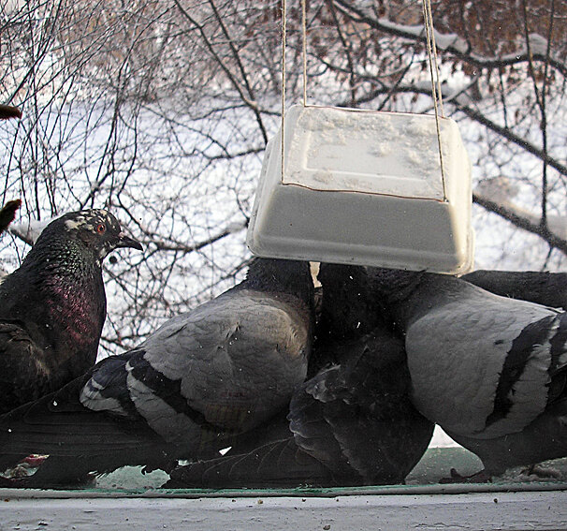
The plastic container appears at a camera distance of 612 mm.
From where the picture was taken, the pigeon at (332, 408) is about 656 mm away.
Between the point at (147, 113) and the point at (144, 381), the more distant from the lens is the point at (147, 113).
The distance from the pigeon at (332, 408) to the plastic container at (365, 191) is 154 mm.
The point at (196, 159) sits 912 mm from the camera.
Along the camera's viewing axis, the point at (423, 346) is 697 mm out.
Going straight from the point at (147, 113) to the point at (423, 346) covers 353 mm.
